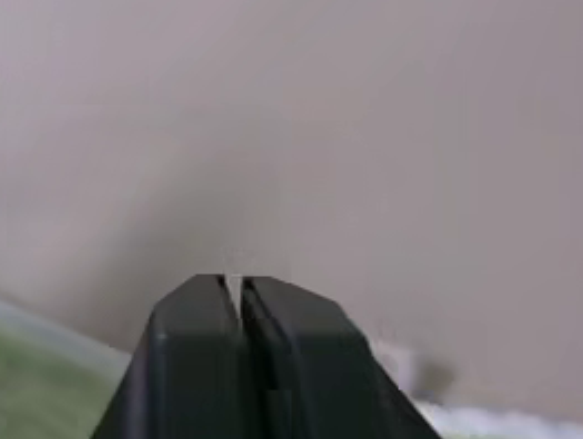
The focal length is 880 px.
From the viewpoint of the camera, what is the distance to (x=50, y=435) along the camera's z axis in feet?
0.682

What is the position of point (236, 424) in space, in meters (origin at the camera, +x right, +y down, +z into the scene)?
(-0.004, 0.016, 0.068)

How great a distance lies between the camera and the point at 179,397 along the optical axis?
69mm

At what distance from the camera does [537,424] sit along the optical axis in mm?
190

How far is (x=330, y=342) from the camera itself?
0.078 metres

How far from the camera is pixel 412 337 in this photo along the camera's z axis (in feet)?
0.708

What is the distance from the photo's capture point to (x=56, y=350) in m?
0.231

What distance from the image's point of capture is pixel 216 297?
87mm

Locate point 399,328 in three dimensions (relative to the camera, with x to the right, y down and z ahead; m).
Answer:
(0.025, 0.026, 0.218)

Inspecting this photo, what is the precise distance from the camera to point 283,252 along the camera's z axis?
245 mm

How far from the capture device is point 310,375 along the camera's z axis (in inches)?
2.89
